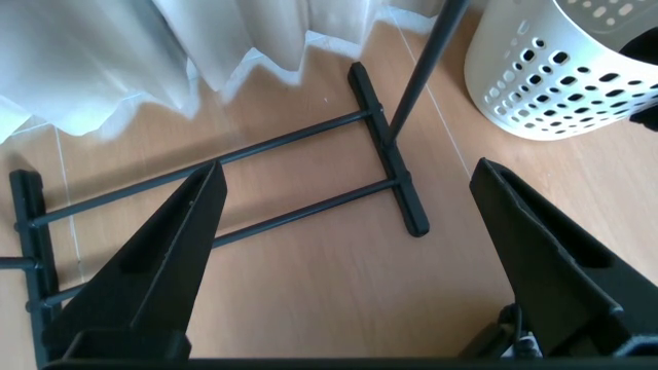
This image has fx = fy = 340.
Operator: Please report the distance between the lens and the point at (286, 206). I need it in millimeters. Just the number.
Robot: 715
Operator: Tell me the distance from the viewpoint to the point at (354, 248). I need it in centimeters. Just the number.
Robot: 69.3
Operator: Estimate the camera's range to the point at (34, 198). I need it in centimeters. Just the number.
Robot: 71.3
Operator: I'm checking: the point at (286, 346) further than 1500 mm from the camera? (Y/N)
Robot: N
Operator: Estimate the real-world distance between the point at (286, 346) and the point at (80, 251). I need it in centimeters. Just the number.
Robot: 47.3
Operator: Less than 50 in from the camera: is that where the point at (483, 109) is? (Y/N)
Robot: Y
